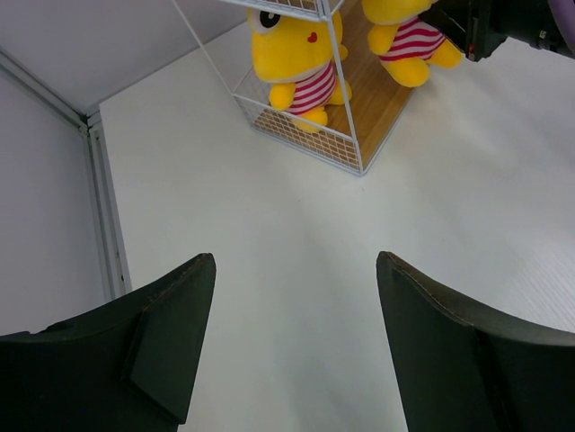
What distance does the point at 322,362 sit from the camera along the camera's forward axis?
1.274ft

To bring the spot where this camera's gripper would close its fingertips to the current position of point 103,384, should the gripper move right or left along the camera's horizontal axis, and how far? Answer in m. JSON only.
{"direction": "left", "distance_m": 0.036}

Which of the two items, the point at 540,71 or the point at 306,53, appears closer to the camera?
the point at 306,53

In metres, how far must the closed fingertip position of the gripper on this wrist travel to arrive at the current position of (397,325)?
0.050

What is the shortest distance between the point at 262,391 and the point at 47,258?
0.344 m

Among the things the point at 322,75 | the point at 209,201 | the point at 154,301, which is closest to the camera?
the point at 154,301

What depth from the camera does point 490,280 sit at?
1.227ft

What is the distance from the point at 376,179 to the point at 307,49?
0.181 meters

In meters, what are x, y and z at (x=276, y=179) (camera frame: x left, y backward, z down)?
(0.022, -0.500, -0.052)

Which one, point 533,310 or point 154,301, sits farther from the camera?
point 533,310

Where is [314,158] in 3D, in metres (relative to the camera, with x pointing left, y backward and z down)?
(-0.032, -0.496, -0.081)

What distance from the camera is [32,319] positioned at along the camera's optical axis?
41.4 centimetres

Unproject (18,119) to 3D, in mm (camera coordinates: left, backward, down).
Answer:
(439, -556, -156)

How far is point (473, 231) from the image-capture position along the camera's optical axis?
398 mm

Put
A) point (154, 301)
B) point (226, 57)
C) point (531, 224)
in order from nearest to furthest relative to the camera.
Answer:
1. point (154, 301)
2. point (531, 224)
3. point (226, 57)

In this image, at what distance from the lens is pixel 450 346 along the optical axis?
0.254ft

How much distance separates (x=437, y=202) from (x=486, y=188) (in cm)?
5.8

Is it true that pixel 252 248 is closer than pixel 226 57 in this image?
Yes

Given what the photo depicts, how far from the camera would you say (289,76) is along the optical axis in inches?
15.76

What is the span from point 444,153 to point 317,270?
219 millimetres

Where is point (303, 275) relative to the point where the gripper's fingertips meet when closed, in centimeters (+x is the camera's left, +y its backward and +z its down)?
(-1.3, -28.5, 5.4)

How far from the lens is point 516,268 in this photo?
371 millimetres

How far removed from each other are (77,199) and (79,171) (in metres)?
0.074

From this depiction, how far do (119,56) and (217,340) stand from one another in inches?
21.77

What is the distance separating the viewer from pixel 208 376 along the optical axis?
1.372 ft

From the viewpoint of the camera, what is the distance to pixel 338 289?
41.6cm

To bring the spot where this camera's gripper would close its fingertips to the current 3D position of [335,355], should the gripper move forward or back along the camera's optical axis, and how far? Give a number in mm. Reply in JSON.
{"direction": "forward", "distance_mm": 238}
